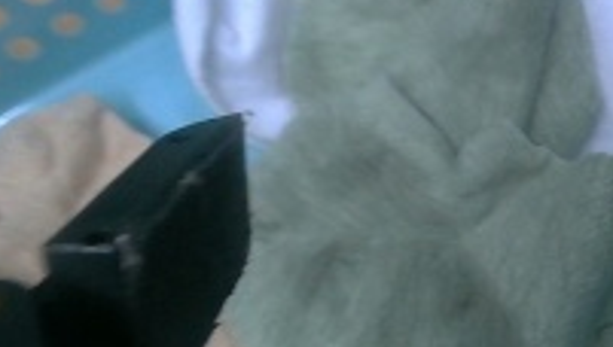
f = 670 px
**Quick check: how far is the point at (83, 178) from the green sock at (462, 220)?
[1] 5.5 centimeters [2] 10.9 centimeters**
2

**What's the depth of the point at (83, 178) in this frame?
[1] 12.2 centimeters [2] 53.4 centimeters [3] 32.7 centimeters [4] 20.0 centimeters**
4

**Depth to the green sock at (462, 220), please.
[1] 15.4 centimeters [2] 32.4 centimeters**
1

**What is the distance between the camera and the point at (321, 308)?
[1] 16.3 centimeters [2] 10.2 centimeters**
1

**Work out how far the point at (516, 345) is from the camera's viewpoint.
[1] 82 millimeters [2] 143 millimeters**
2

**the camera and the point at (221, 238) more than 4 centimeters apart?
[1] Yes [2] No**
1

